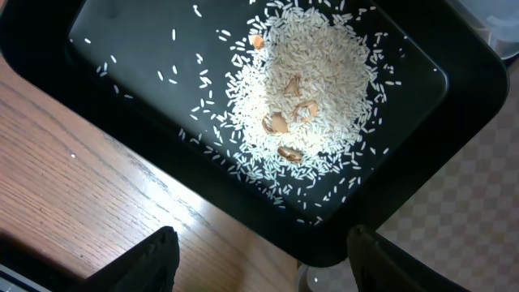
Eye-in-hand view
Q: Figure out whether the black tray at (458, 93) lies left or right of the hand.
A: Easy: right.
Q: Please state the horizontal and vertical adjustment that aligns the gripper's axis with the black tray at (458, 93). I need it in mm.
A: Move the gripper 147 mm to the right and 22 mm up.
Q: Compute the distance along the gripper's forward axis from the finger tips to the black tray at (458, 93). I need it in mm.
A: About 121 mm, forward only.
